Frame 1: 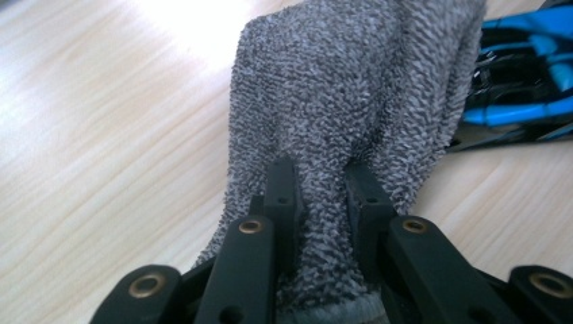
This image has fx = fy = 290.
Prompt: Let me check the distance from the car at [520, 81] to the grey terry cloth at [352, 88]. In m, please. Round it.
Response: 0.09 metres

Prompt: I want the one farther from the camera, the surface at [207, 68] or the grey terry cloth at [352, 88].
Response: the surface at [207, 68]

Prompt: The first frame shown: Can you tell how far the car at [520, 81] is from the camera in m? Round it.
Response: 0.13 metres

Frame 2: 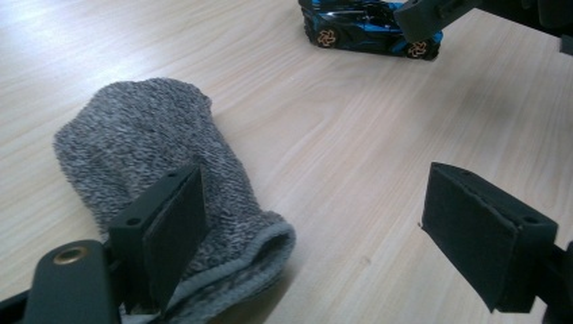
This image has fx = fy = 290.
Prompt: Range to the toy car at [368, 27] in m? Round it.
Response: 0.27 metres

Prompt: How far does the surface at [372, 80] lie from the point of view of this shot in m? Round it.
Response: 0.27 metres

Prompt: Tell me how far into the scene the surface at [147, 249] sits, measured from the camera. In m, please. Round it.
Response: 0.06 metres

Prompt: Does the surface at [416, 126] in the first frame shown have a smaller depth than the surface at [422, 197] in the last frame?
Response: yes

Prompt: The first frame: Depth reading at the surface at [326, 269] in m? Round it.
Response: 0.08 metres

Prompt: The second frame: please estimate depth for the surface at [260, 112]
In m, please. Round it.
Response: 0.23 metres

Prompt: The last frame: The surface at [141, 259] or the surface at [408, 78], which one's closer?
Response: the surface at [141, 259]

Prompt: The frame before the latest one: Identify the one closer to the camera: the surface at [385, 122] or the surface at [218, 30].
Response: the surface at [385, 122]

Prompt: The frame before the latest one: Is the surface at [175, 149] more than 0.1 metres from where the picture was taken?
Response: yes

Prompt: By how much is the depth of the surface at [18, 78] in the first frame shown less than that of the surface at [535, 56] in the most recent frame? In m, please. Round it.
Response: 0.10 metres

